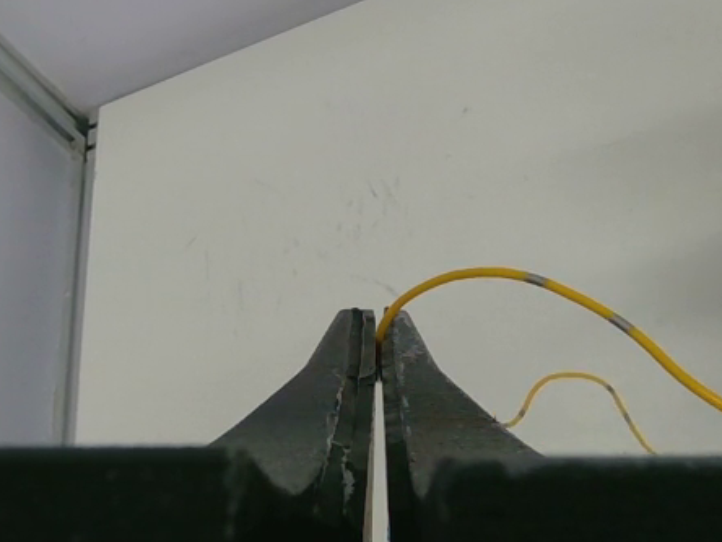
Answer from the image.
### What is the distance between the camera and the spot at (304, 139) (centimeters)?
Approximately 60.6 cm

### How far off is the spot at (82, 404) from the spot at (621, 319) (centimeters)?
Approximately 40.5 cm

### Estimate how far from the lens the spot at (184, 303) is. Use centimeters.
Approximately 56.8 cm

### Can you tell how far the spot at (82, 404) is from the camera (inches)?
Approximately 22.0 in

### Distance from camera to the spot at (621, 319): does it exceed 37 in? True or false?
False

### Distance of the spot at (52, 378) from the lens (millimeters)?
Approximately 628 mm

